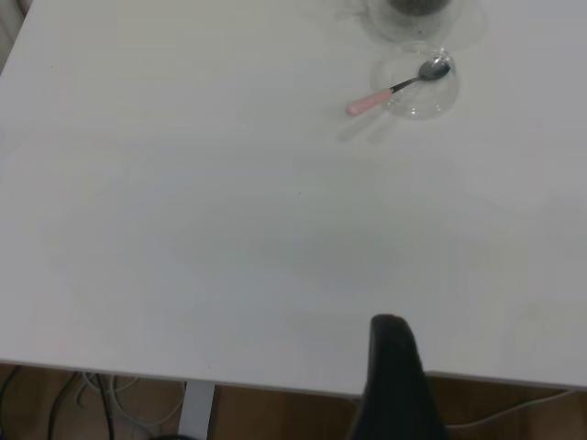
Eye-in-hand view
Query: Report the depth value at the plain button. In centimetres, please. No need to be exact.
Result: I can't spot any plain button.
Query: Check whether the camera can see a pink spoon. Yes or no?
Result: yes
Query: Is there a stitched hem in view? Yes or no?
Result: no
